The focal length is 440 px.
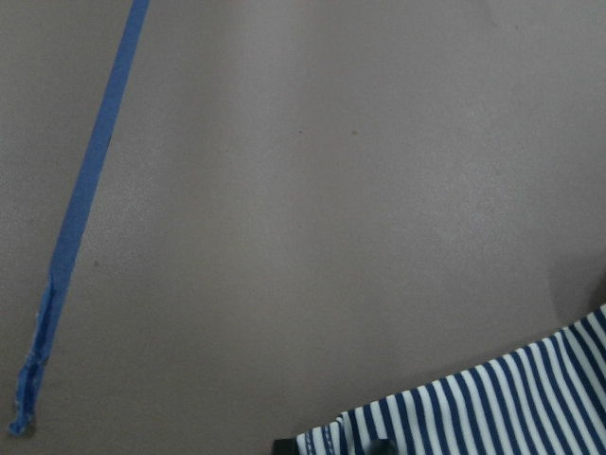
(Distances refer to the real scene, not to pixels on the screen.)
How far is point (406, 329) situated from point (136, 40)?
0.20 metres

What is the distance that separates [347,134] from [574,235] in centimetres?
11.4

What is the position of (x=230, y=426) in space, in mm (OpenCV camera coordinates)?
(-27, 71, 160)

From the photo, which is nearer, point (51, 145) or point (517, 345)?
point (517, 345)

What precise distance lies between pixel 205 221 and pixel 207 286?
3.0 centimetres

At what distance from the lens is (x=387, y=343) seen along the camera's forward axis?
0.575ft

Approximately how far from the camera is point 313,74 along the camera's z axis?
0.767 ft

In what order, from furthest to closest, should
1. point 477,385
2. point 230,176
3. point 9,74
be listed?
point 9,74 > point 230,176 > point 477,385

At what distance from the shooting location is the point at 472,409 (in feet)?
0.53

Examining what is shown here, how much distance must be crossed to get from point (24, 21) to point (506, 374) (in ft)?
0.98

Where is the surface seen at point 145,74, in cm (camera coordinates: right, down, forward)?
(-8.2, -8.1, 22.9)

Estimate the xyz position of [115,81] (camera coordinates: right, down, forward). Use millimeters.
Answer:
(-97, -77, 226)

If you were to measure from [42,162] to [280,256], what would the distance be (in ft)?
0.40

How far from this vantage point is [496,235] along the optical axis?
0.648 ft

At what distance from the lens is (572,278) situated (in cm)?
19.0

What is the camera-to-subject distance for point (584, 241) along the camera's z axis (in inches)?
7.81

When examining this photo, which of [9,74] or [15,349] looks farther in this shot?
[9,74]

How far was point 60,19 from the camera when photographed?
0.798 ft

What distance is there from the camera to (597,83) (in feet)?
0.79

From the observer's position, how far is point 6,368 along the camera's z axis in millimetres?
165

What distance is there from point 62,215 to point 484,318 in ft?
0.61

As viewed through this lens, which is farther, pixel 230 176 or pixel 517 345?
pixel 230 176

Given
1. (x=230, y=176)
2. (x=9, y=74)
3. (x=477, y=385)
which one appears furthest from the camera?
(x=9, y=74)
